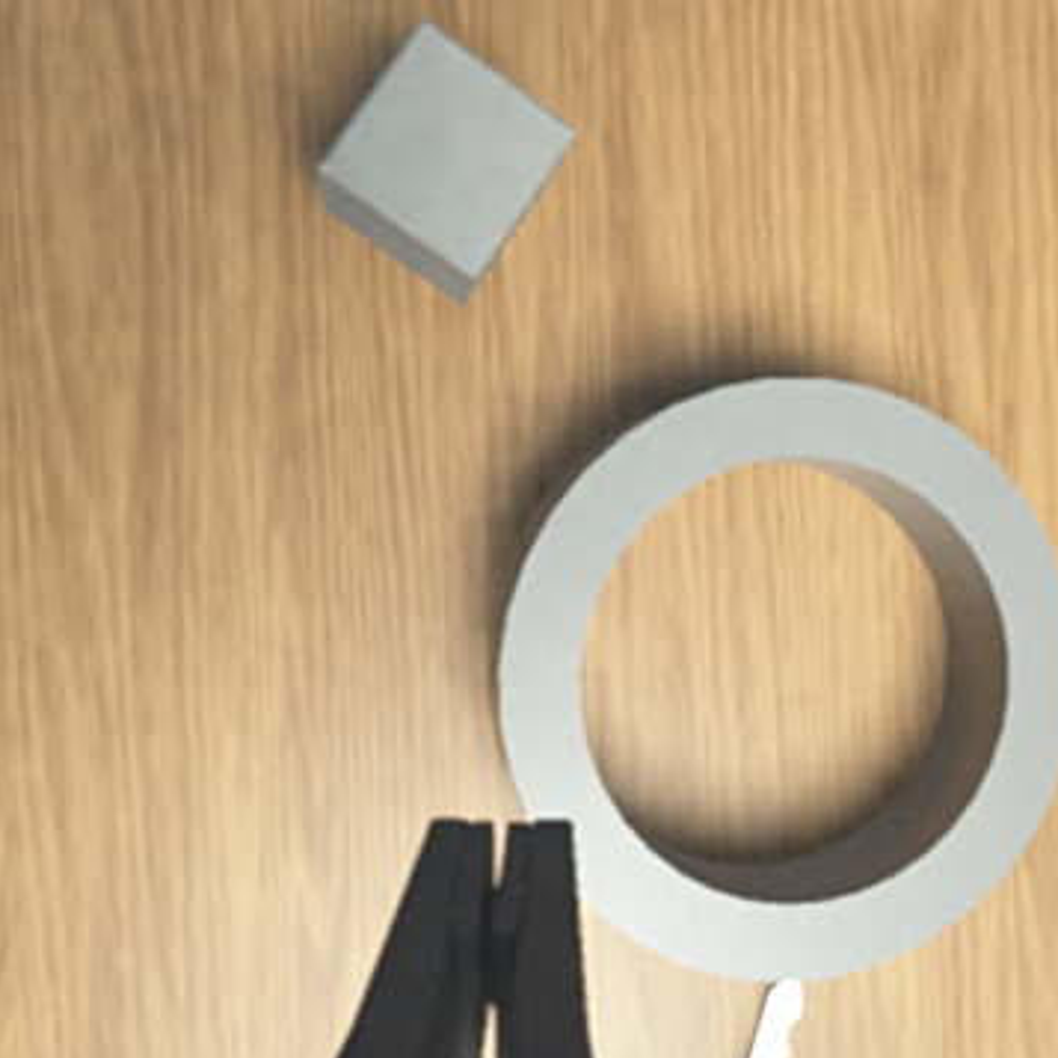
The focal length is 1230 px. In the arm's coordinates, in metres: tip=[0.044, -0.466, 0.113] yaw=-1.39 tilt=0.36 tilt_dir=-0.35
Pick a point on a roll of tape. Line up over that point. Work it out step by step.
Roll of tape: at (970, 745)
Going straight down, the gripper lands at: (445, 710)
Offset right in the image: about 0.093 m
Offset up in the image: about -0.007 m
Image right, in the arm's axes = (cos(yaw), sin(yaw)) = (cos(-1.39), sin(-1.39)) = (0.180, -0.984)
Image up, in the arm's axes = (-sin(yaw), cos(yaw)) = (0.984, 0.180)
Move = offset right * image right + offset up * image up = 0.093 * (0.180, -0.984) + (-0.007) * (0.984, 0.180) = (0.010, -0.093) m
New position = tip + move = (0.044, -0.466) + (0.010, -0.093) = (0.054, -0.559) m
Distance to move = sqrt(0.010^2 + (-0.093)^2) = 0.094 m
Lined up to begin with (within 0.02 m)? 0.094 >= 0.02, so no
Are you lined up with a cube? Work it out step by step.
Cube: at (443, 161)
Going straight down, the gripper lands at: (445, 710)
Offset right in the image: about -0.002 m
Offset up in the image: about 0.090 m
Image right, in the arm's axes = (cos(yaw), sin(yaw)) = (cos(-1.39), sin(-1.39)) = (0.180, -0.984)
Image up, in the arm's axes = (-sin(yaw), cos(yaw)) = (0.984, 0.180)
Move = offset right * image right + offset up * image up = -0.002 * (0.180, -0.984) + 0.090 * (0.984, 0.180) = (0.088, 0.018) m
New position = tip + move = (0.044, -0.466) + (0.088, 0.018) = (0.132, -0.448) m
Distance to move = sqrt(0.088^2 + 0.018^2) = 0.090 m
Lined up (within 0.02 m)? 0.090 >= 0.02, so no
